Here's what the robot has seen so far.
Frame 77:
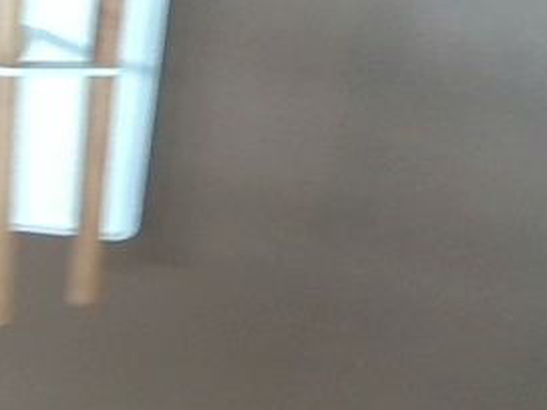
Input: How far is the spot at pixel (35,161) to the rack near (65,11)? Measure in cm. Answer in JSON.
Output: {"result_cm": 8.7}
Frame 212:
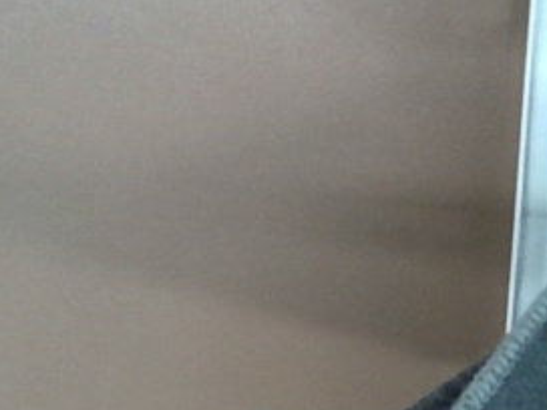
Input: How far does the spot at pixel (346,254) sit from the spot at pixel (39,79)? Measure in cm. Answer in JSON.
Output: {"result_cm": 16.6}
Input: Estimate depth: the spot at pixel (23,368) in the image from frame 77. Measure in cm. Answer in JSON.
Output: {"result_cm": 51.5}
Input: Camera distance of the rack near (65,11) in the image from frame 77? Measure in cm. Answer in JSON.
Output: {"result_cm": 44.4}
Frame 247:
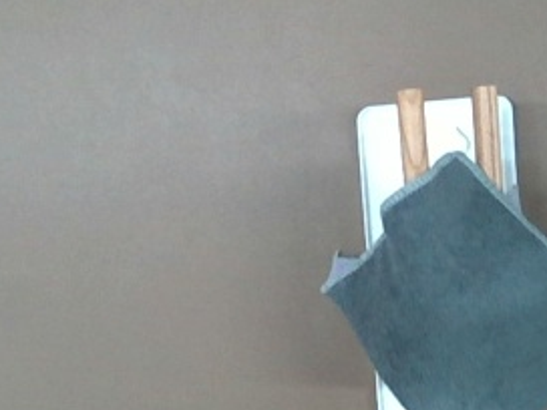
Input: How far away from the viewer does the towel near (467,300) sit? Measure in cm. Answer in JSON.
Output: {"result_cm": 41.2}
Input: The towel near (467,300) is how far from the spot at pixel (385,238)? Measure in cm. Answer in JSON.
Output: {"result_cm": 5.5}
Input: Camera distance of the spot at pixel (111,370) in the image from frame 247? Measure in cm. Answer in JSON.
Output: {"result_cm": 58.9}
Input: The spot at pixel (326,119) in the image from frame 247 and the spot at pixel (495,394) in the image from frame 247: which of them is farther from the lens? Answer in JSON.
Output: {"result": "spot at pixel (326,119) in the image from frame 247"}
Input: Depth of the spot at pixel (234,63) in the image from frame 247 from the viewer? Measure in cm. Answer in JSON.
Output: {"result_cm": 56.0}
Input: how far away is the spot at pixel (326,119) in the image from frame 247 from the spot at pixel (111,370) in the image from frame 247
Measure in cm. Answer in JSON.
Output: {"result_cm": 24.6}
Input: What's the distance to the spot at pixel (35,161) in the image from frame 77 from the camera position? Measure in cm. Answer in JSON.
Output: {"result_cm": 44.2}
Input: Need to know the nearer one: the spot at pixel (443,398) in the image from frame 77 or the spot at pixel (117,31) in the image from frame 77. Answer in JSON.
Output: {"result": "spot at pixel (117,31) in the image from frame 77"}
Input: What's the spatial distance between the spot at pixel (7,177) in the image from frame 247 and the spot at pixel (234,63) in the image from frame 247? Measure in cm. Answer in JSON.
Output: {"result_cm": 19.3}
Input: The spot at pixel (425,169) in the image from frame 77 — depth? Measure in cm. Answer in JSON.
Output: {"result_cm": 51.5}
